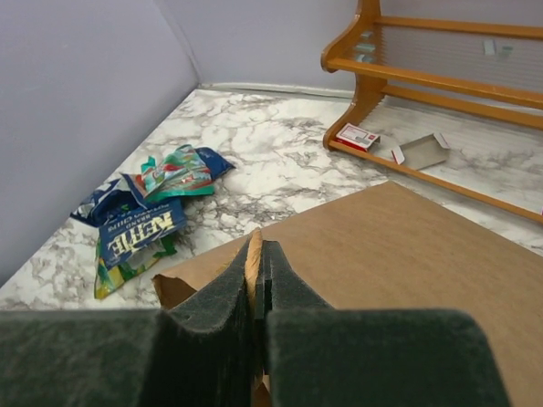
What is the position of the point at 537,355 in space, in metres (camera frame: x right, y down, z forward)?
(0.168, 0.096, 0.222)

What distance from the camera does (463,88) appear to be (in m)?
0.43

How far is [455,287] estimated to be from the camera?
25.6 cm

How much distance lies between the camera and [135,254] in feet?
1.95

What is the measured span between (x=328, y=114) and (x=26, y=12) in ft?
1.97

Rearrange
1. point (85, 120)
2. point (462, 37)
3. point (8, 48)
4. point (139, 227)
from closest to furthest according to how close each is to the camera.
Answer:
point (462, 37) → point (139, 227) → point (8, 48) → point (85, 120)

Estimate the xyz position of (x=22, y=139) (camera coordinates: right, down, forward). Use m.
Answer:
(-0.494, -0.128, 0.711)

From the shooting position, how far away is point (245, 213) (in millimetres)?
623

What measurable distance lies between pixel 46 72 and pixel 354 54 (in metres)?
0.60

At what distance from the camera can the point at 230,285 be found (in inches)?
3.74

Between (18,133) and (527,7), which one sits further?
(18,133)

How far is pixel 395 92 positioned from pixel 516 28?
0.759 feet

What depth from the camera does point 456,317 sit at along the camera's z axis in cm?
3.4

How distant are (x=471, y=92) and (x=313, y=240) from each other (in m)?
0.29

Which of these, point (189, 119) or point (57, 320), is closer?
point (57, 320)

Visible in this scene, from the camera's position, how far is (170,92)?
948 millimetres

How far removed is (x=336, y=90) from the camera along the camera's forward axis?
0.76 m

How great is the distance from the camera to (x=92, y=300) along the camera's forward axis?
610mm

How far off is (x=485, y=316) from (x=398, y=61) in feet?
1.48

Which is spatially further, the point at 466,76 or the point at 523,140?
the point at 523,140

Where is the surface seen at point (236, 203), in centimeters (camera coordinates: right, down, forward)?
(-6.2, 0.1, 64.4)

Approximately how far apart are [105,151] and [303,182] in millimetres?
509

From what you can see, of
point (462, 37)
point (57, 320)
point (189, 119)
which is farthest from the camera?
point (189, 119)
